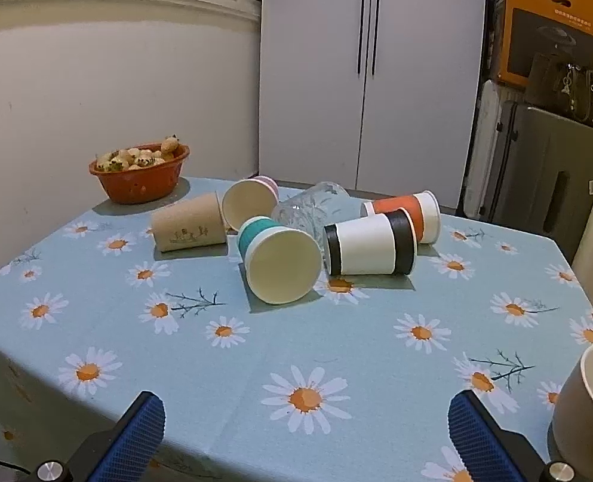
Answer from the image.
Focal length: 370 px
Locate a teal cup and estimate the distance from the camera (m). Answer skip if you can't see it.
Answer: (279, 258), 0.34 meters
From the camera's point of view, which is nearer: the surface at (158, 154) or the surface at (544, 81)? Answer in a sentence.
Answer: The closer one is the surface at (158, 154).
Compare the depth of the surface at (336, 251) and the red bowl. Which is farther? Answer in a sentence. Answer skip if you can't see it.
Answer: The red bowl is more distant.
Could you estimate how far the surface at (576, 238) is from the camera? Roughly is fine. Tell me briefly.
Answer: 1.02 meters, roughly.
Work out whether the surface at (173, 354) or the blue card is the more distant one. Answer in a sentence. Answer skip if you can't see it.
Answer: skip
